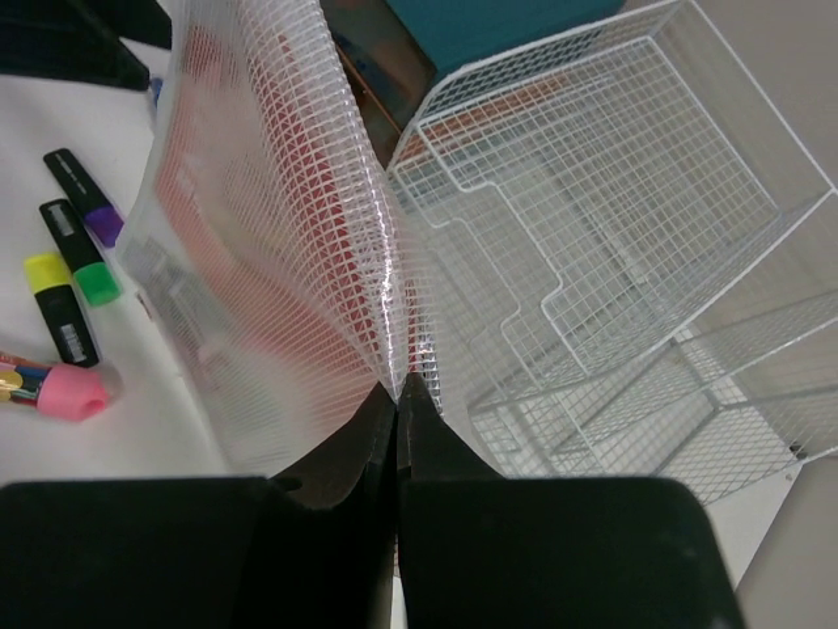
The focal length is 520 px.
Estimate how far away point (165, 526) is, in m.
0.032
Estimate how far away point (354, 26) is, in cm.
39.9
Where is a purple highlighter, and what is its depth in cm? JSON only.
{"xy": [88, 199], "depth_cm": 46.2}
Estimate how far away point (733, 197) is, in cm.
52.2
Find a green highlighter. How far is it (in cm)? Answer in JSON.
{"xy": [92, 274], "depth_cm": 44.4}
